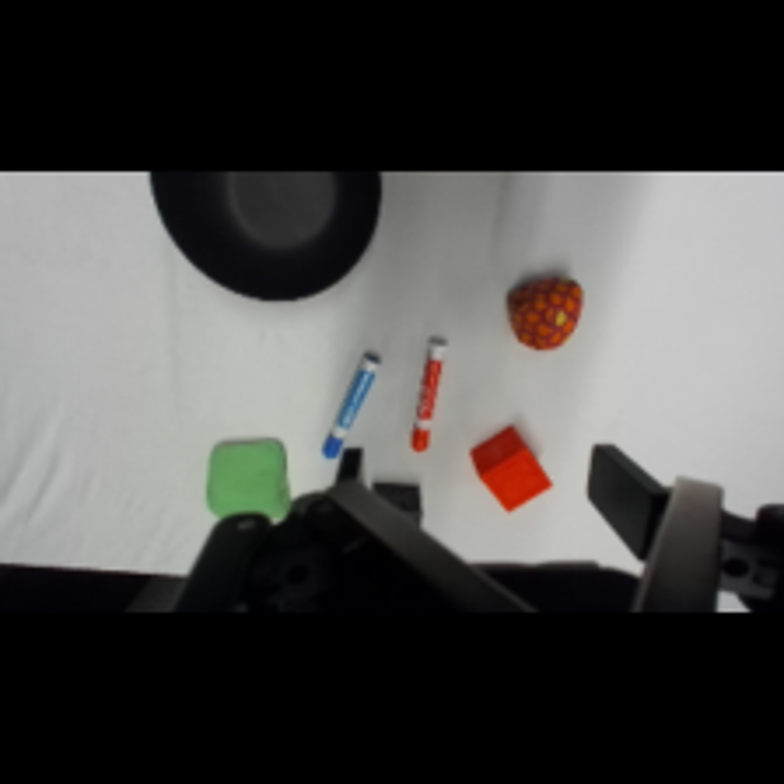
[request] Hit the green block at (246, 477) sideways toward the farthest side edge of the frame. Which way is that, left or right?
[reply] Right.
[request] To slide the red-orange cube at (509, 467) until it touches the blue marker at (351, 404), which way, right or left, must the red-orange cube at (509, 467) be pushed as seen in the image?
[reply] Left.
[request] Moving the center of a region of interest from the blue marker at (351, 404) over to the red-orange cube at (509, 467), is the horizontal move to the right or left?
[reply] Right.
